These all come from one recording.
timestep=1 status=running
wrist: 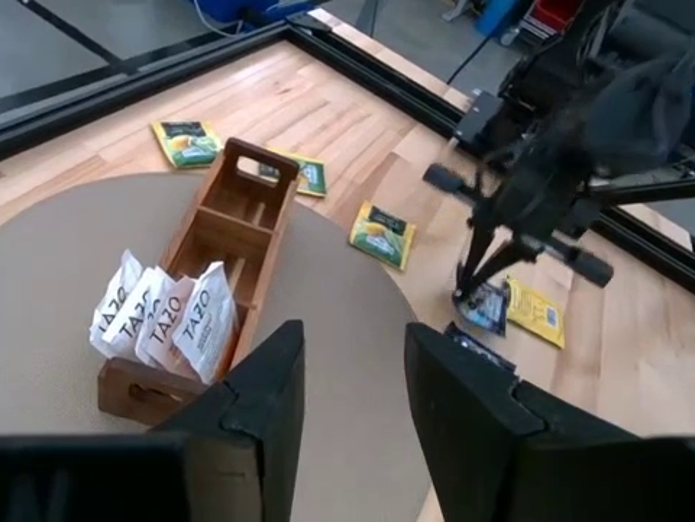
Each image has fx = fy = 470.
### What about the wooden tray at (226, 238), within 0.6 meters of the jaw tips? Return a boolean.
True

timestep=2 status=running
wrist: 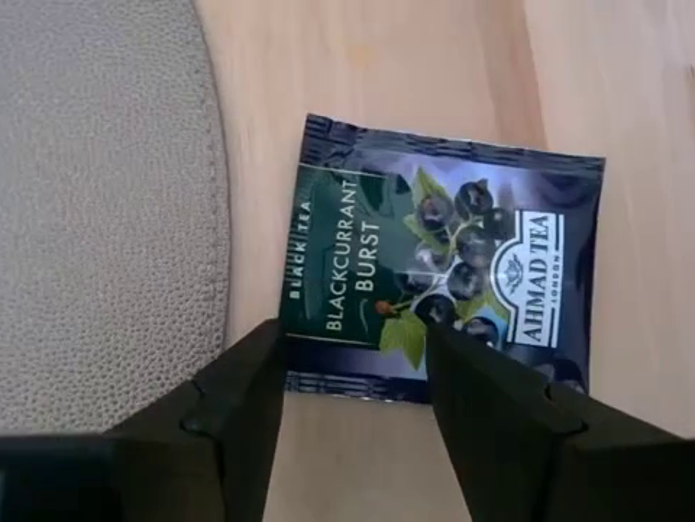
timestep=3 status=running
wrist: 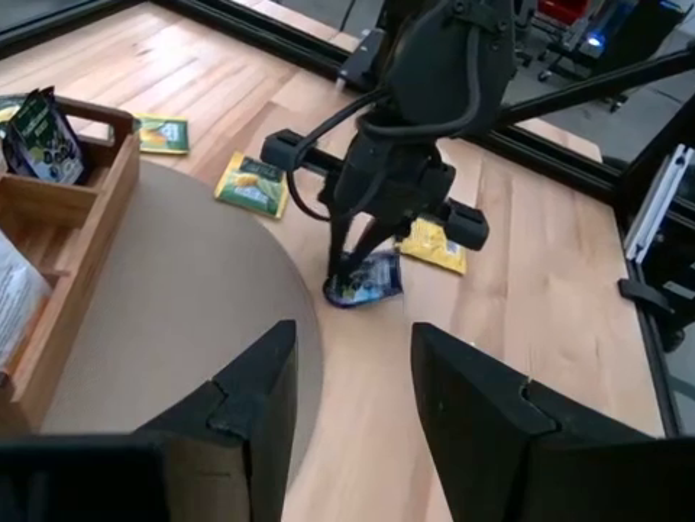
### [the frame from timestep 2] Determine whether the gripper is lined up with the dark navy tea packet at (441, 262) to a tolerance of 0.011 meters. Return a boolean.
False

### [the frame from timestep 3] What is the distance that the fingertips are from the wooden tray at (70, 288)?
approx 0.229 meters

